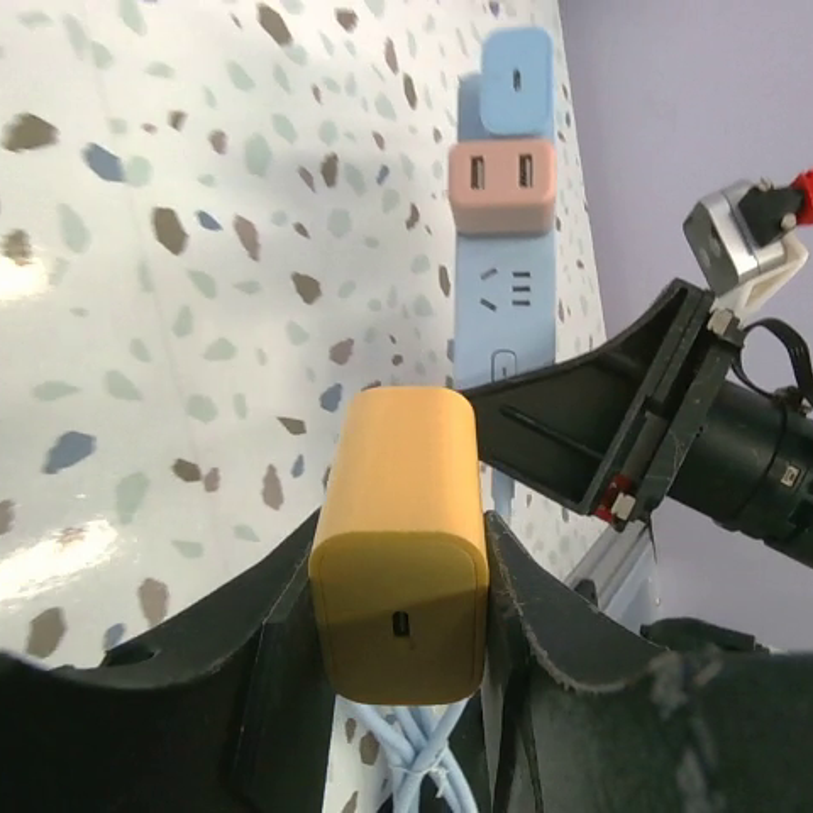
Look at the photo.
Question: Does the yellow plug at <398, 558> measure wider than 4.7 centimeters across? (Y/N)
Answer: N

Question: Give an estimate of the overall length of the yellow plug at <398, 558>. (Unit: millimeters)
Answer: 64

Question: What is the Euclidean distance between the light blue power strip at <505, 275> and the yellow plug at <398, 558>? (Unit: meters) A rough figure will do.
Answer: 0.20

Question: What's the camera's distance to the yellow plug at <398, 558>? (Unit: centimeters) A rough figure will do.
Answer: 10

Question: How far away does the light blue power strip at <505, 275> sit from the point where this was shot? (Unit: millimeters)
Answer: 279

